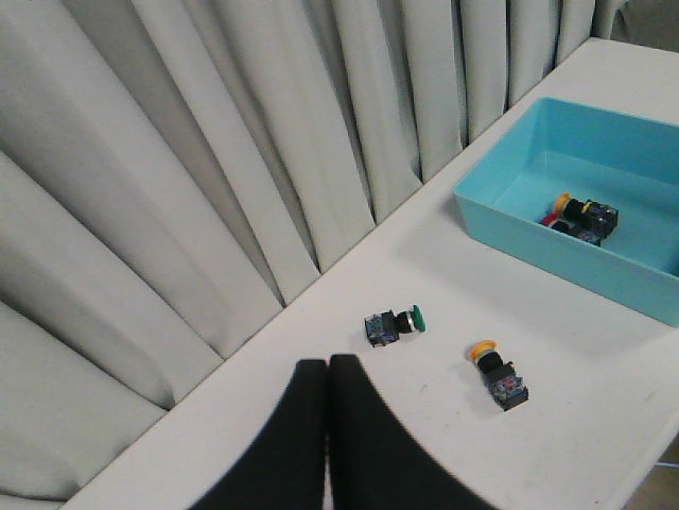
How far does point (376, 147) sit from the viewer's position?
744 mm

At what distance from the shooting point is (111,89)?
1.489ft

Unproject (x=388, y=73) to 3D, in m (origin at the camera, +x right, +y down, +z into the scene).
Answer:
(0.065, -0.209, 0.692)

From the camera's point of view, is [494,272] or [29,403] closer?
[29,403]

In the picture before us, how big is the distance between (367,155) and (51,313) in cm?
44.4

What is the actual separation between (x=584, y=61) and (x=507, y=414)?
0.687m

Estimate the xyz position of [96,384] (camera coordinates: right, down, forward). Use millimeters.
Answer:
(-283, 176, 608)

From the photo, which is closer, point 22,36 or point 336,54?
point 22,36

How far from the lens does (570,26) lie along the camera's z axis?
3.111 feet

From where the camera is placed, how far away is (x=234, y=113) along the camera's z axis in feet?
1.818

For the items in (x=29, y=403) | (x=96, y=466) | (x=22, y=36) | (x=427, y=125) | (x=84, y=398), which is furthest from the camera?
(x=427, y=125)

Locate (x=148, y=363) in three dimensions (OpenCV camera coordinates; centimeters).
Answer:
(-23.9, 16.5, 65.2)

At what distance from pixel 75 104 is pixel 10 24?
0.076 metres

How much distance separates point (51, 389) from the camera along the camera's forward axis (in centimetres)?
56.0

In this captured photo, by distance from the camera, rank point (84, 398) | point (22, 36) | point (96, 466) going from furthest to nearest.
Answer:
point (96, 466), point (84, 398), point (22, 36)

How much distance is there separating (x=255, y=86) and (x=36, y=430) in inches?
17.62

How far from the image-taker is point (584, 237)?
0.696 metres

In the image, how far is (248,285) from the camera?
71.0 centimetres

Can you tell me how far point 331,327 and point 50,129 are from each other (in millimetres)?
451

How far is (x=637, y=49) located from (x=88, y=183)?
938mm

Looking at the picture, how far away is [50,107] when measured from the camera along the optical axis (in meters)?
0.429

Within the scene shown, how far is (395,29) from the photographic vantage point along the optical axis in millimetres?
692

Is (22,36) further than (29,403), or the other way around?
(29,403)
